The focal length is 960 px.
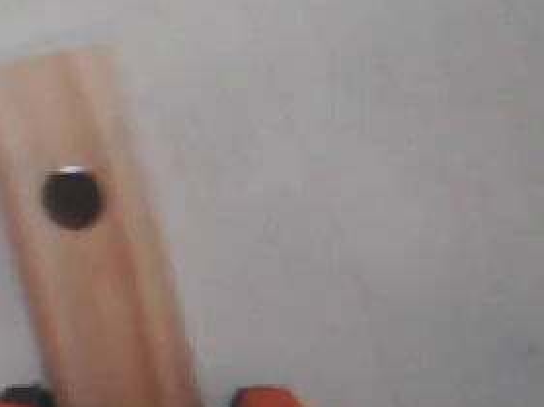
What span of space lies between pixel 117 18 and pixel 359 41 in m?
0.030

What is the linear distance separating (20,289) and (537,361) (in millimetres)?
67

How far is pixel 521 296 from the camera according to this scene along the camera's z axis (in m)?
0.128

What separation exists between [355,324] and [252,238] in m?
0.017

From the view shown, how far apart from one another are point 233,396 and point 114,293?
2.1cm

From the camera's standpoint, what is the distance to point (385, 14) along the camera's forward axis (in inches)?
4.77

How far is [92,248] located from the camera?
118 mm

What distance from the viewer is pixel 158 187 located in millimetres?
120

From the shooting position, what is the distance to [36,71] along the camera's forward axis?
0.380 feet

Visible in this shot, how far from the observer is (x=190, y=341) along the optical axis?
0.409ft

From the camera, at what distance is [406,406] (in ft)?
0.422

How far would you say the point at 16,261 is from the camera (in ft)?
0.396

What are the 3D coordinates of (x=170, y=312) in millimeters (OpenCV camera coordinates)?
(-13, 14, 120)

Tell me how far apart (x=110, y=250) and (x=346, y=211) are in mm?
30

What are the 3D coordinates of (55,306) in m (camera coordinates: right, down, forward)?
(-0.027, 0.013, 0.117)

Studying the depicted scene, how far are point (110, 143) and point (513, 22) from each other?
0.169 ft

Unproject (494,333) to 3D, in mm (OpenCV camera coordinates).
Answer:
(28, 17, 128)

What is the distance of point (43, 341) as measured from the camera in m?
0.118
